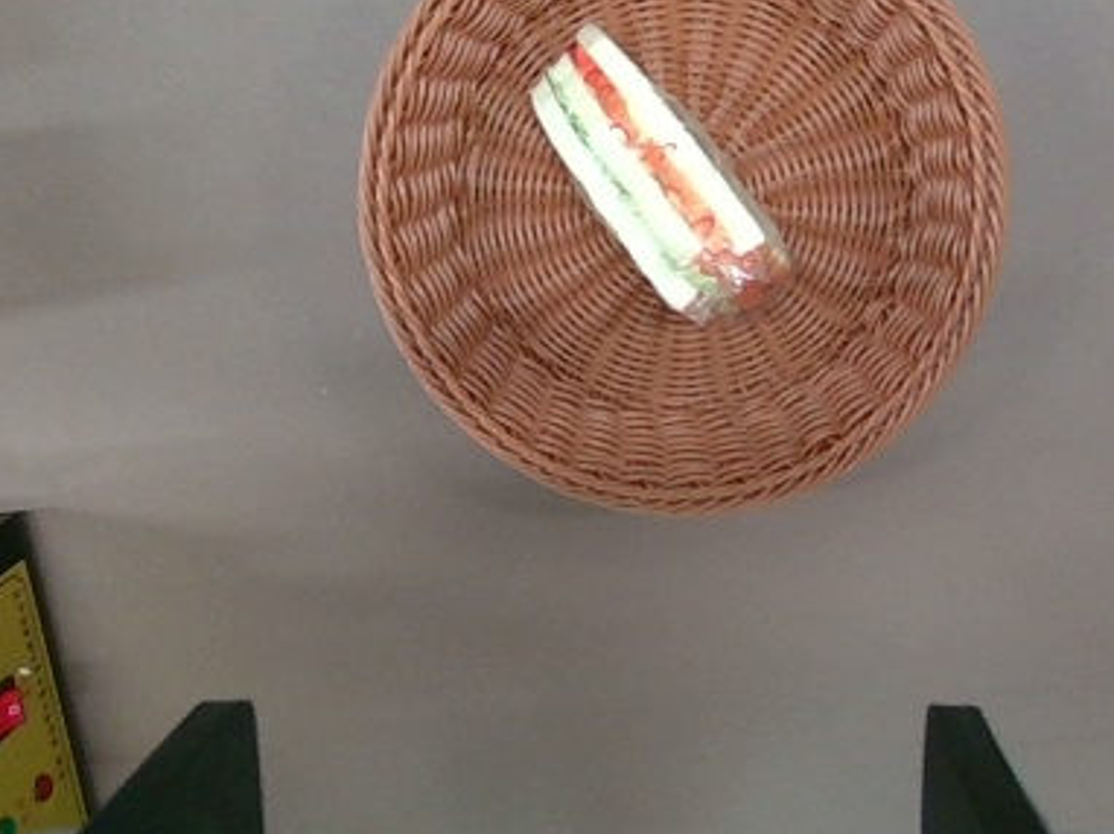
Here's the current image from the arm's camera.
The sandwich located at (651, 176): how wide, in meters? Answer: Somewhere near 0.052m.
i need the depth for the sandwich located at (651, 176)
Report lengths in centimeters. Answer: 46.4cm.
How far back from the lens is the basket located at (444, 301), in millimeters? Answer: Estimated at 540mm.
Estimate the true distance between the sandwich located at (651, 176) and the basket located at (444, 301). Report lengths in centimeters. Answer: About 13.5cm, straight-line.
